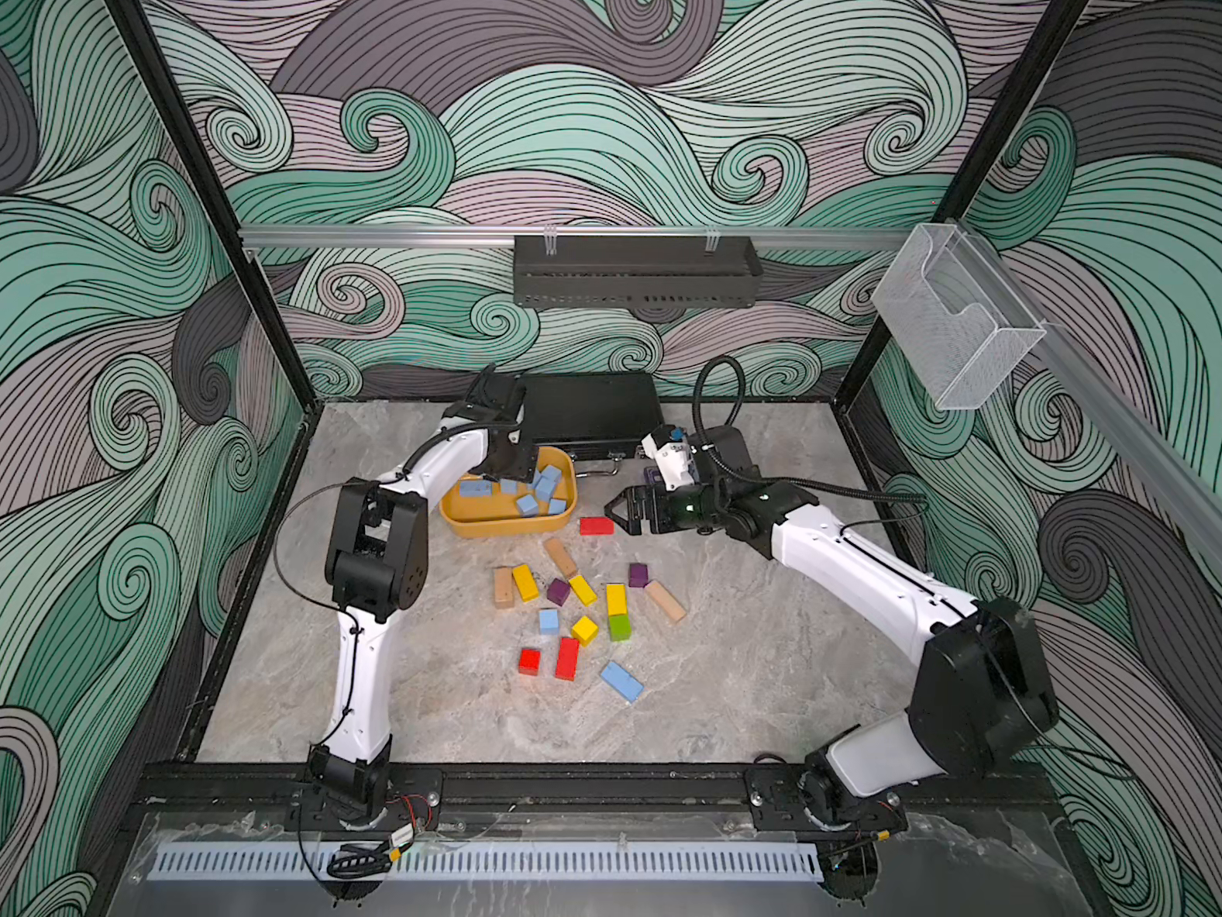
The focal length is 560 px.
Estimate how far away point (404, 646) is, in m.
0.890
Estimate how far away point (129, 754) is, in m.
0.749
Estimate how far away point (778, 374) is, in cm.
124.3
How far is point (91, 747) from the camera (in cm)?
69.1
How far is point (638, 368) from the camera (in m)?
1.224
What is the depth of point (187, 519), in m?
0.879
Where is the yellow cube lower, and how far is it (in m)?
(585, 629), 0.884 m
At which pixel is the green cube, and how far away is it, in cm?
(621, 629), 90.8 cm
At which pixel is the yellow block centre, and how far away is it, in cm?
(580, 588), 94.2 cm
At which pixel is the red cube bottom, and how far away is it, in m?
(529, 661), 0.867 m
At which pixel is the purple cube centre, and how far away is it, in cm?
(559, 591), 93.1 cm
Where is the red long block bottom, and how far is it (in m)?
(567, 647), 0.886 m
